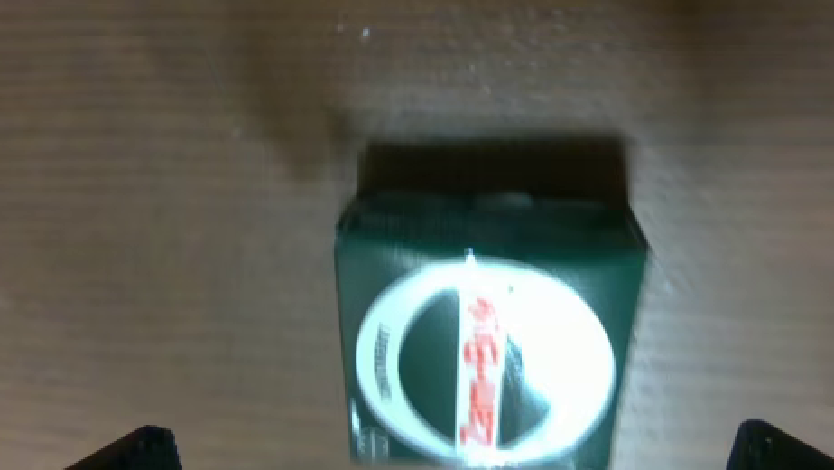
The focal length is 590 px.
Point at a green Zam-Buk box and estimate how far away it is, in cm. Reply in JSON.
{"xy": [493, 279], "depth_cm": 11.5}
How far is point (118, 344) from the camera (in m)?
0.17
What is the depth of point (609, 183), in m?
0.13
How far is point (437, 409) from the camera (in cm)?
13.3
